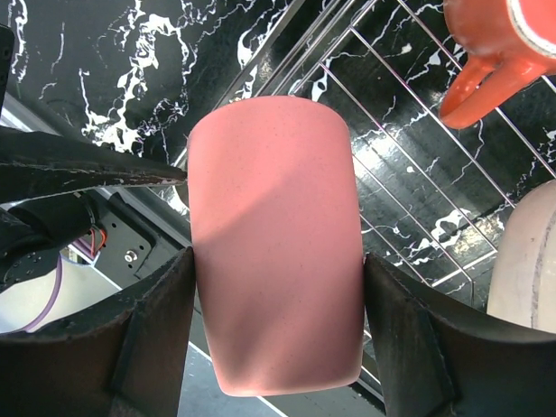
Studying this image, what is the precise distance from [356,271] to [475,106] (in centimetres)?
10.2

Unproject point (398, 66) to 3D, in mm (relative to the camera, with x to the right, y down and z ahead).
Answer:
(87, -103, 253)

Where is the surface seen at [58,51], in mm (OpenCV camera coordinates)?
(-209, -149, 338)

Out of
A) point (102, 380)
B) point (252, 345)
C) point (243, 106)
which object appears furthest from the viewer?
point (243, 106)

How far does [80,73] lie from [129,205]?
0.469 feet

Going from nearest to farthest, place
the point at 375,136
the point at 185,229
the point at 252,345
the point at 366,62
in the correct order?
the point at 252,345 < the point at 366,62 < the point at 375,136 < the point at 185,229

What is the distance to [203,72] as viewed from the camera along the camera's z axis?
0.989ft

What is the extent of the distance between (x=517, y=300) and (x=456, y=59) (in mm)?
170

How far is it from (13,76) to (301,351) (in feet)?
1.383

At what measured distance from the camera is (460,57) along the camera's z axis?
9.37 inches

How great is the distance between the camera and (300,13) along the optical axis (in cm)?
25.8

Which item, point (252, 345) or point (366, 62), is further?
point (366, 62)

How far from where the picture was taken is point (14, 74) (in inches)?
14.44

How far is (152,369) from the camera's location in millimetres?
83

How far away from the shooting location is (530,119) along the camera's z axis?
24.1 centimetres

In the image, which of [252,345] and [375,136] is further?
[375,136]

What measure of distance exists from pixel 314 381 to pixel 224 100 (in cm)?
25.2

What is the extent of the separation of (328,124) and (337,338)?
0.269ft

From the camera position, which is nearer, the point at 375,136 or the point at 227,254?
the point at 227,254

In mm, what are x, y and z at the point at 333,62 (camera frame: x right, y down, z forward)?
(42, -110, 265)

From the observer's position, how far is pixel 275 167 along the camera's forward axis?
0.127 meters

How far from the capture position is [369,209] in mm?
310

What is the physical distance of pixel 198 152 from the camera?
143 millimetres
